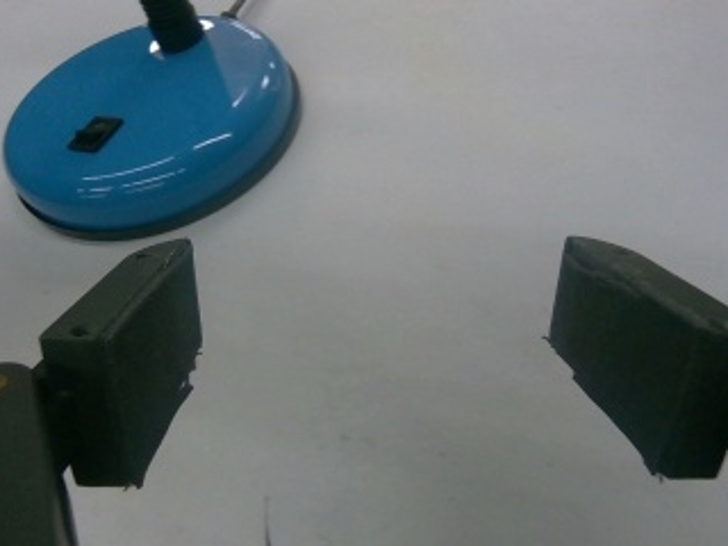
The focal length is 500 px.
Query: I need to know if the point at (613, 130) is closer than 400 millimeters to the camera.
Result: Yes.
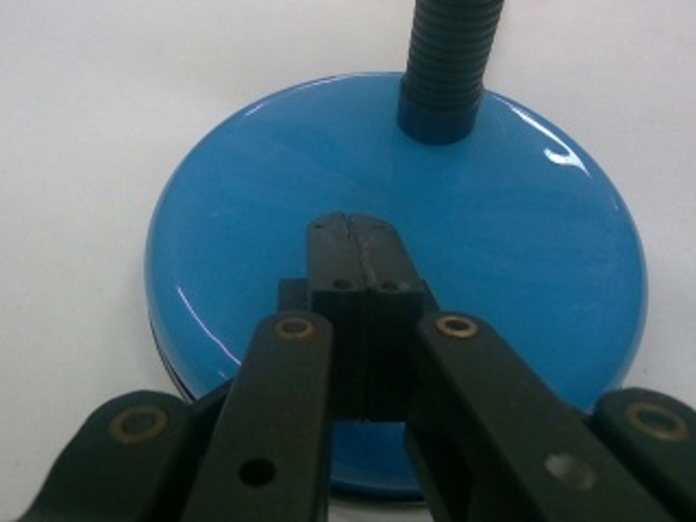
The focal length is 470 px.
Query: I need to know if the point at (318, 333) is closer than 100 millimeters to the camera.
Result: Yes.
